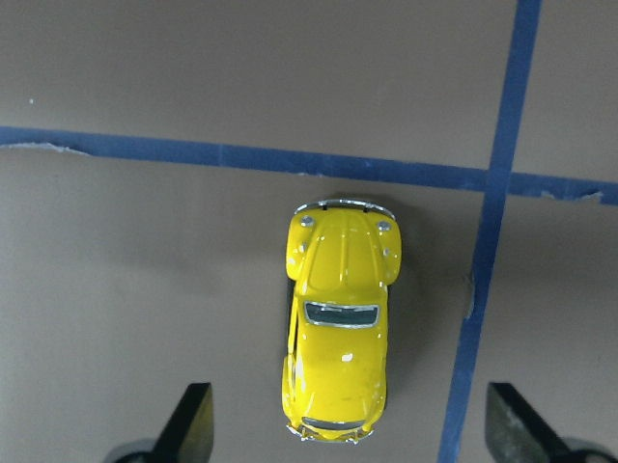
Estimate the camera's range to point 362,244. Round it. 7 inches.
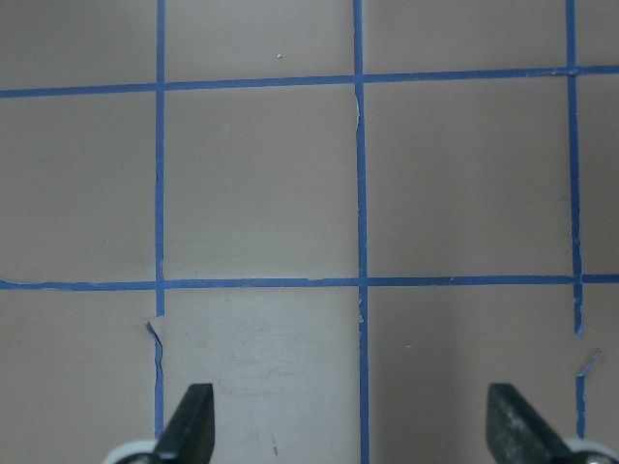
Estimate the camera's range to point 403,141. Round it. 21 inches.
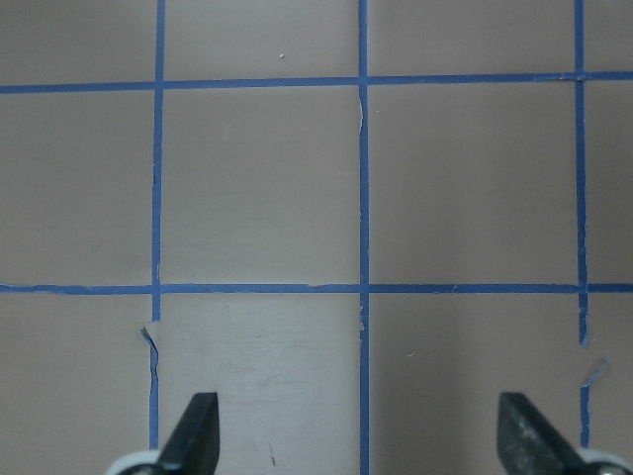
Estimate the camera's range to point 594,89. Round it. 20 inches.
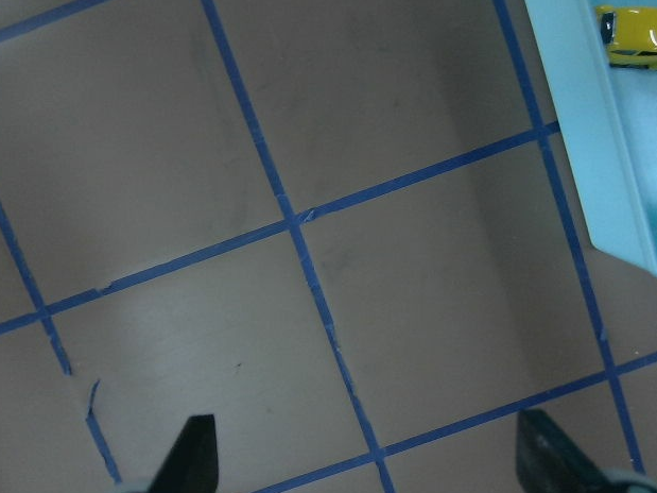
Estimate the camera's range to point 513,138. Round it. 17 inches.
